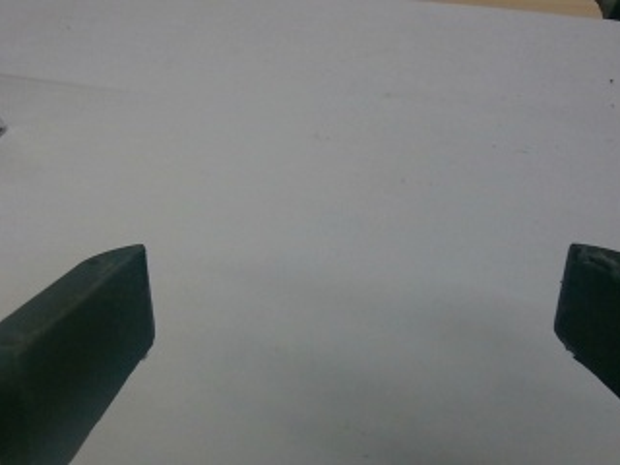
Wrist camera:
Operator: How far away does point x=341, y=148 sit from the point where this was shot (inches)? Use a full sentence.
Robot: The camera is separated from point x=341, y=148 by 8.6 inches.
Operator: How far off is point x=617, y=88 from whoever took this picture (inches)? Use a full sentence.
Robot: Point x=617, y=88 is at a depth of 9.4 inches.
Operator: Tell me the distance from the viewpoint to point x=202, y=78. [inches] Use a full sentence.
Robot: The camera sees point x=202, y=78 at a depth of 10.8 inches.
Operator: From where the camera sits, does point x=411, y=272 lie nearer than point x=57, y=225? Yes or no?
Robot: yes
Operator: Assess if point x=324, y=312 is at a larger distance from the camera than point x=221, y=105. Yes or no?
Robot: no
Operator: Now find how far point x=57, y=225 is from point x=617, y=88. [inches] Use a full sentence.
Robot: The direct distance between point x=617, y=88 and point x=57, y=225 works out to 12.2 inches.
